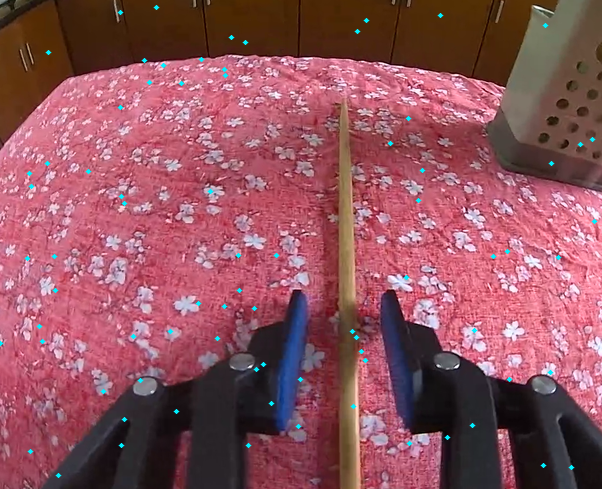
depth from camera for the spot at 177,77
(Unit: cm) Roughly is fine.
25
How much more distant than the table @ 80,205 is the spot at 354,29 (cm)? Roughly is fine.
86
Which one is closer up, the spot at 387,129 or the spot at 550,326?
spot at 550,326
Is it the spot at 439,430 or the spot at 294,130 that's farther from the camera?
spot at 294,130
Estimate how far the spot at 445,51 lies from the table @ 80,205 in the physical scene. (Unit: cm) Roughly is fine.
136
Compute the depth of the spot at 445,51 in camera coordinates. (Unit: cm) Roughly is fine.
105
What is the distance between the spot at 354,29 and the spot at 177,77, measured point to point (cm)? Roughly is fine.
107
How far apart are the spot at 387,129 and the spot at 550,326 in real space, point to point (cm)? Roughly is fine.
16
